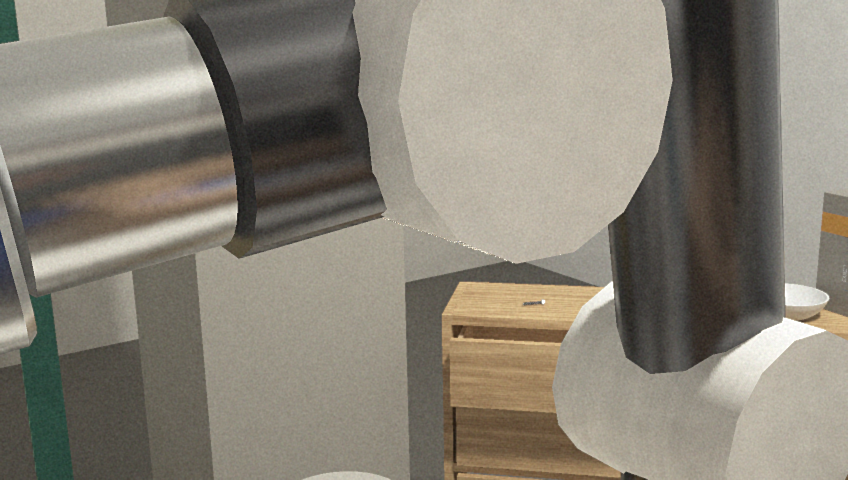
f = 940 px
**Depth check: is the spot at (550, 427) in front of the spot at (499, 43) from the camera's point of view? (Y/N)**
N.

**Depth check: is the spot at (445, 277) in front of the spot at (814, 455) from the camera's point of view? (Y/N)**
N.

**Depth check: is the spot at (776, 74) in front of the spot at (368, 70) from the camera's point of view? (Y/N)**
N.

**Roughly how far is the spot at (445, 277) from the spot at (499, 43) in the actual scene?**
413.4cm.

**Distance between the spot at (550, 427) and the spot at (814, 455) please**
128.1cm.

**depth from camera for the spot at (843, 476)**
38.5cm.

